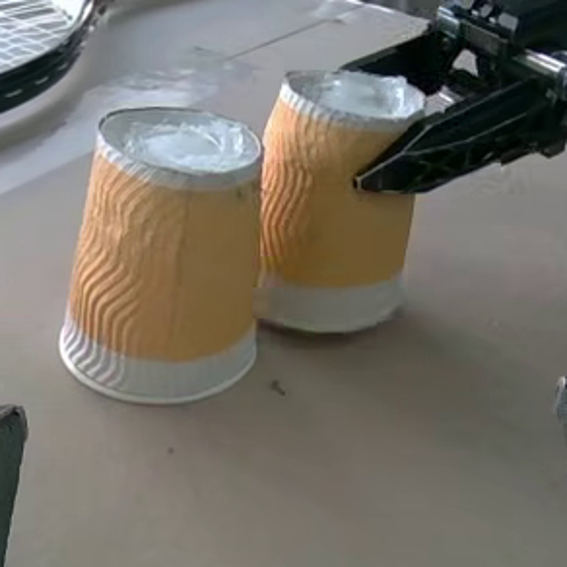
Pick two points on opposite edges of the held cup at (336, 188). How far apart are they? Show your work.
Physical size ≈ 9.9 cm
Edge pixels: (322, 333), (348, 72)
Size in the image = √((348 − 322)² + (333 − 72)²) = 262 px
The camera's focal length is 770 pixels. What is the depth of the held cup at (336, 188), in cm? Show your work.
Depth = focal length × physical size / size in the image = 770 × 9.9 / 262 = 29.1 cm
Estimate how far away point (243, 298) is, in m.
0.27
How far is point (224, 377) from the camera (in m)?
0.28
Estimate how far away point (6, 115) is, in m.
0.43
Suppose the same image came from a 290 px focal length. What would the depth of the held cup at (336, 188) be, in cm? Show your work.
Depth = focal length × physical size / size in the image = 290 × 9.9 / 262 = 11.0 cm
